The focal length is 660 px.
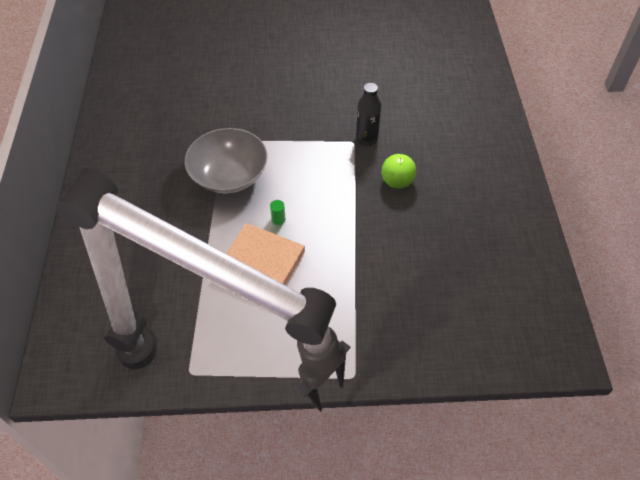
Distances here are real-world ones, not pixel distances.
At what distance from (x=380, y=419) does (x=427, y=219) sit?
3.089ft

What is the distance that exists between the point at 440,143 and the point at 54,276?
0.917 m

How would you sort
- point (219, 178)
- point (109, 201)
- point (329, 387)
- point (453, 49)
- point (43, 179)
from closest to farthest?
point (109, 201), point (329, 387), point (43, 179), point (219, 178), point (453, 49)

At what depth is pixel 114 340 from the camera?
1158mm

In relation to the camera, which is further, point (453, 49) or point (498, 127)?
point (453, 49)

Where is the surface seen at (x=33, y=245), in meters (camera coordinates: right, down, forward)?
(-0.582, 0.011, 1.335)

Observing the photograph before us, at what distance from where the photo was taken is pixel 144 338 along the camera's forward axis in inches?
48.86

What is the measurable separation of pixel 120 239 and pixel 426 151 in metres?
0.727

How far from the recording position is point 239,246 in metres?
1.373

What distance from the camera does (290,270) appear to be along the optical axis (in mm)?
1341

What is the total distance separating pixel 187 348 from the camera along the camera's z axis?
1267mm

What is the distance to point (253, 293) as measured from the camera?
85.8cm

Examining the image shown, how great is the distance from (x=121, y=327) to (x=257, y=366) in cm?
26.7

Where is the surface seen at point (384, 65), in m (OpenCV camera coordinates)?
(0.170, -0.460, 1.733)

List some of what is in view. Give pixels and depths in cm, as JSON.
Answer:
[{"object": "box", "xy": [267, 252], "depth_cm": 136.4}, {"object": "bowl", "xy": [226, 160], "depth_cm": 153.7}]

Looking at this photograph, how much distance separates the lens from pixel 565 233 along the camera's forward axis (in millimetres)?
2563

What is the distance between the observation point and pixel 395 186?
4.798ft
